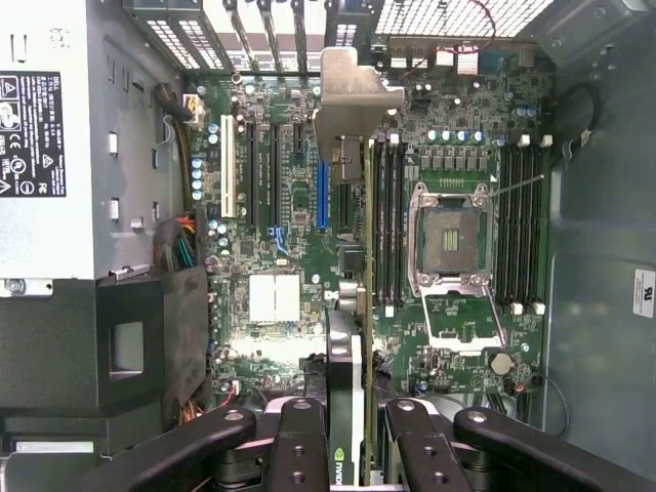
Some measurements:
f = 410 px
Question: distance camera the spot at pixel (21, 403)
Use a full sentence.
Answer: Along the camera's viewing axis, the spot at pixel (21, 403) is 21.7 cm out.

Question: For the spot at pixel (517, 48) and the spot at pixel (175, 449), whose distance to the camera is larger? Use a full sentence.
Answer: Ranking the spot at pixel (517, 48) and the spot at pixel (175, 449) by depth, the farther comes out as the spot at pixel (517, 48).

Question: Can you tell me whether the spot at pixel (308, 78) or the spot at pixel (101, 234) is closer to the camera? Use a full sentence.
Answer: Between the spot at pixel (101, 234) and the spot at pixel (308, 78), the nearer to the camera turns out to be the spot at pixel (101, 234).

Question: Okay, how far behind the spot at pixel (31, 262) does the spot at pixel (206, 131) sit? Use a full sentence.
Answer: The offset in depth of the spot at pixel (206, 131) relative to the spot at pixel (31, 262) is 13.9 cm.

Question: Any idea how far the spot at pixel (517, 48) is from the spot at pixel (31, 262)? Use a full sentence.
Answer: The vector from the spot at pixel (517, 48) to the spot at pixel (31, 262) has a length of 38.0 cm.

